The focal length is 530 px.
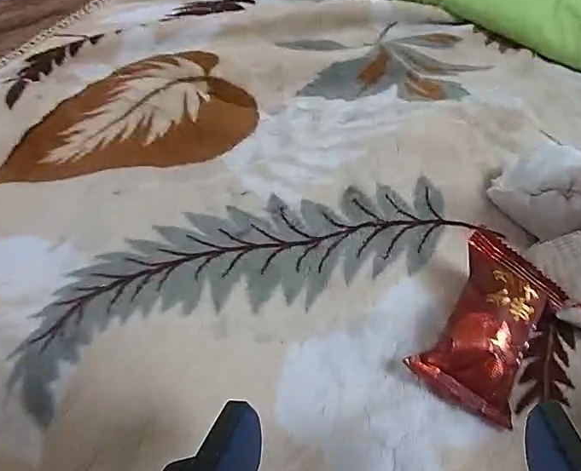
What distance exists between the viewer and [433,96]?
0.351 m

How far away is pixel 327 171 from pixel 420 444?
15.7 cm

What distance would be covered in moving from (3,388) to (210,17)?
1.033 feet

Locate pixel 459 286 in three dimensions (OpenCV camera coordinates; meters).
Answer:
(0.078, 0.024, 0.235)

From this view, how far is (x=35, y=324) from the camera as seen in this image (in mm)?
207

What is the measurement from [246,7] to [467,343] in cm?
35.4

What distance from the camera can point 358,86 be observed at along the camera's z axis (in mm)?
347

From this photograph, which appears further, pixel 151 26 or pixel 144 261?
pixel 151 26

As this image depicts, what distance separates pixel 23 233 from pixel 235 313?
0.119 meters

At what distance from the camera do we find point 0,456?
165 mm

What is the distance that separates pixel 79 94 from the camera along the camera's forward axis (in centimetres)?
31.4

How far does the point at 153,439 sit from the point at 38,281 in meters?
0.095

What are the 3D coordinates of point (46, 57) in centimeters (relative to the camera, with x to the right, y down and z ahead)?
(-18.9, -13.4, 35.1)

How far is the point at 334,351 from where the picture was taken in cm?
21.0

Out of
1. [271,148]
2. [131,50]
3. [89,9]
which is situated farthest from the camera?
[89,9]

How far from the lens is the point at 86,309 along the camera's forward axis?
214mm

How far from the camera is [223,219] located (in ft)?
0.853

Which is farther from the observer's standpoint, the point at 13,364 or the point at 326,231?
the point at 326,231

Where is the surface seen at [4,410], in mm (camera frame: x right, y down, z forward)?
(-117, 65, 178)

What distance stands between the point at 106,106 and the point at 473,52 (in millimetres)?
300

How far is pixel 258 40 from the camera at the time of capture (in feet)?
1.250

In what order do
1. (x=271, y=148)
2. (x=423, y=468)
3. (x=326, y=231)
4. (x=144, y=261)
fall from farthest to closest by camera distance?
(x=271, y=148), (x=326, y=231), (x=144, y=261), (x=423, y=468)

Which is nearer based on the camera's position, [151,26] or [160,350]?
[160,350]
